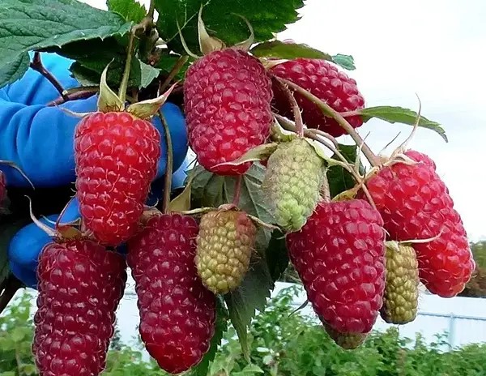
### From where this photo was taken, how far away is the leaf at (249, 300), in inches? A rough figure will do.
Depth: 14 in.

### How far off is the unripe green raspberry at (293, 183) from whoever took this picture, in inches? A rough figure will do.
11 in or so.

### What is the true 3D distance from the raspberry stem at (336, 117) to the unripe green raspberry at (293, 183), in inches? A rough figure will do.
Somewhere around 2 in.

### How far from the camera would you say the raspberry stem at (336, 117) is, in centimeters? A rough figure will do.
Around 34 cm.

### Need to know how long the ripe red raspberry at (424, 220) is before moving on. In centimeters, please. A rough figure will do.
That's around 4 cm.

